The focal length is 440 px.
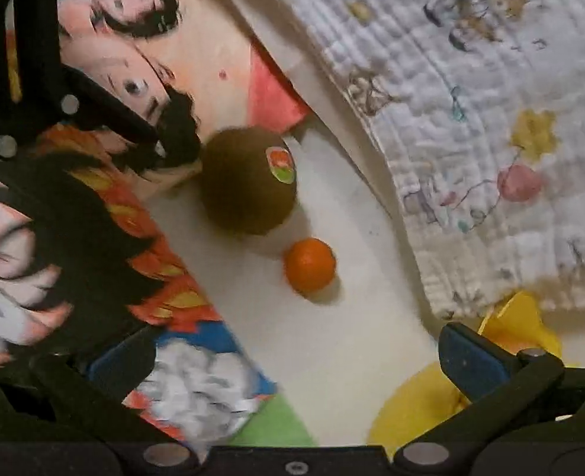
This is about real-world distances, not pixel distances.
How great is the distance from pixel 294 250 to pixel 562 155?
17.1cm

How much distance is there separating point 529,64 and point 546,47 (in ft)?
0.05

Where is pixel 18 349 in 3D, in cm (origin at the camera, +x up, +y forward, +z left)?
(-5.1, 16.6, 12.2)

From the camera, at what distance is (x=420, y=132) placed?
0.26m

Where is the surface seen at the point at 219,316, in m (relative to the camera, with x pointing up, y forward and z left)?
(-0.043, 0.237, 0.039)

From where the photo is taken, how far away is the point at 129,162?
242mm

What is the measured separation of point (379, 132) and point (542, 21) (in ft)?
0.41

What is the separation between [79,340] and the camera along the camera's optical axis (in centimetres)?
18.6

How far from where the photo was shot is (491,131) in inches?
8.99

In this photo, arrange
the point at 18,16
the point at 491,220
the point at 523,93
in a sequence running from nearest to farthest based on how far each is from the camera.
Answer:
the point at 18,16
the point at 523,93
the point at 491,220

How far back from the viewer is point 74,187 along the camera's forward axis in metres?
0.21

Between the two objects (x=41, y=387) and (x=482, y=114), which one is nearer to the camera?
(x=41, y=387)

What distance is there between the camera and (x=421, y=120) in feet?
0.83

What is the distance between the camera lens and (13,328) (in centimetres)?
16.8

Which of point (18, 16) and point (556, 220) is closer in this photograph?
point (18, 16)

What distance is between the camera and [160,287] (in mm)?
221

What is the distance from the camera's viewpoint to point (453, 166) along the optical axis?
0.25m

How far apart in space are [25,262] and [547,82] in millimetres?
279

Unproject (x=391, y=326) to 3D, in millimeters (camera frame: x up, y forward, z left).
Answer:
(-66, 320, -73)

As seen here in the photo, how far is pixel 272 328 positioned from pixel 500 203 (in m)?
0.15

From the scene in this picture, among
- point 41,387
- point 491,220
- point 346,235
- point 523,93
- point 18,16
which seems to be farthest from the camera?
point 346,235

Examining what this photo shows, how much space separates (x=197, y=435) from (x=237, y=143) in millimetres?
158
